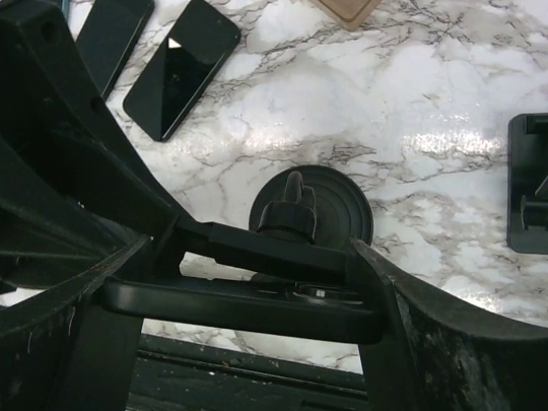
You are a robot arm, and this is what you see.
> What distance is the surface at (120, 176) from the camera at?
0.166 metres.
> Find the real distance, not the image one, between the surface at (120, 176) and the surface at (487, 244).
Approximately 0.307 metres.
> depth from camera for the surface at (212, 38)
Maybe 0.398 metres.
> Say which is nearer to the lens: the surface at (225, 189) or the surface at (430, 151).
I'd say the surface at (430, 151).
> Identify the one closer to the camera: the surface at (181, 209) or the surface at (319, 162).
Pretty sure it's the surface at (181, 209).
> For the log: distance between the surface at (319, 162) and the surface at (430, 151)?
Straight line: 0.100 metres.
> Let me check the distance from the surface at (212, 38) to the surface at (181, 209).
About 0.279 metres, straight-line.
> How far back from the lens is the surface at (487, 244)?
About 0.342 metres.
